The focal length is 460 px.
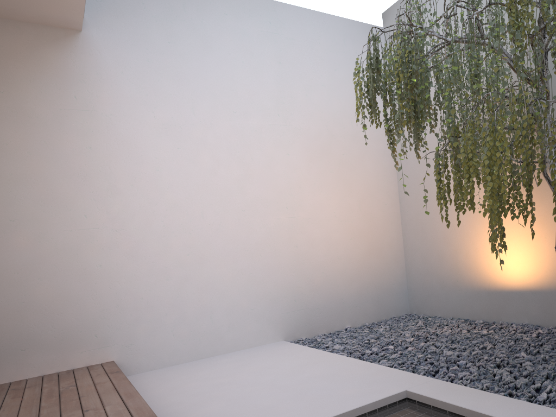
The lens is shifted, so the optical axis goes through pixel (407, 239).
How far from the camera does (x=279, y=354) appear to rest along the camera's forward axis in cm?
359

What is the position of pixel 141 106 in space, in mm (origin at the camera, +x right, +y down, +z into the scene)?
(-2106, -1050, 3600)

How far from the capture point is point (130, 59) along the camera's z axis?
3572 mm

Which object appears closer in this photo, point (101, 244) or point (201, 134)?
point (101, 244)

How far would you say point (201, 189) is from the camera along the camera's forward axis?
151 inches

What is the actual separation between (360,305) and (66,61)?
10.4 ft

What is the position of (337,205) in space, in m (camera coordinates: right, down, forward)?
(-0.70, -0.34, 4.62)

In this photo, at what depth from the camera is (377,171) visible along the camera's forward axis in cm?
495

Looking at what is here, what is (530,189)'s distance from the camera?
83.1 inches

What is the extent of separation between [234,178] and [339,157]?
1.09m

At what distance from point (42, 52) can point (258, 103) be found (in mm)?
1555

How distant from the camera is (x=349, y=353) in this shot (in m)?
3.53

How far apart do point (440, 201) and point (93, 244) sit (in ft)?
8.68

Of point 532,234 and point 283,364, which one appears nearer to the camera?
point 532,234

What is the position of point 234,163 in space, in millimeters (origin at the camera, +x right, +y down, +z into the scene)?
(-1526, -670, 4011)

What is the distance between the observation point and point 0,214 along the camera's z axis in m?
3.05

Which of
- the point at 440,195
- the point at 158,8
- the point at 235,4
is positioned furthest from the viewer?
the point at 235,4

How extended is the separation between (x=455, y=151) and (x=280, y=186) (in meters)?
2.28

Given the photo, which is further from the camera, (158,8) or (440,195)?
(158,8)

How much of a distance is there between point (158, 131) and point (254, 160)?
2.59 feet

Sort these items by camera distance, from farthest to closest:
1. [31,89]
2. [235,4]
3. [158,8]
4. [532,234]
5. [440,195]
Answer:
1. [235,4]
2. [158,8]
3. [31,89]
4. [440,195]
5. [532,234]

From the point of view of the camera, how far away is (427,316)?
476 cm

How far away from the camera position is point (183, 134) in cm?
378
